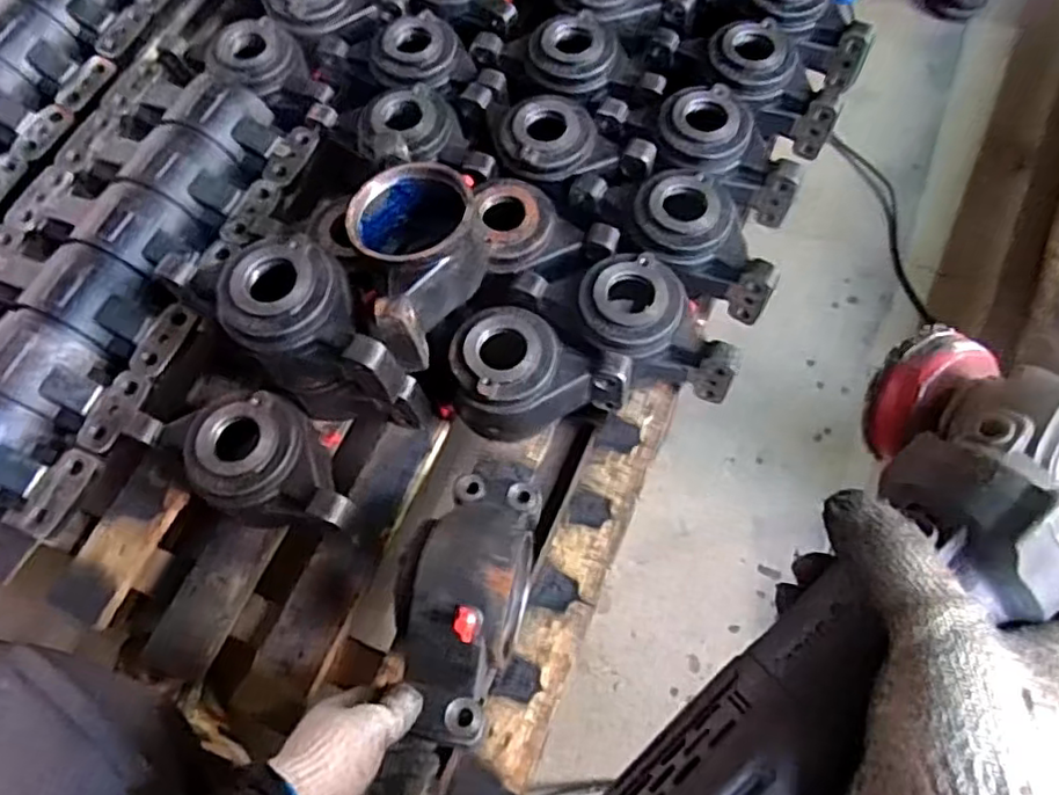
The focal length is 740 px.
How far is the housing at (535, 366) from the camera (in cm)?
72.2
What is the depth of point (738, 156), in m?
0.76
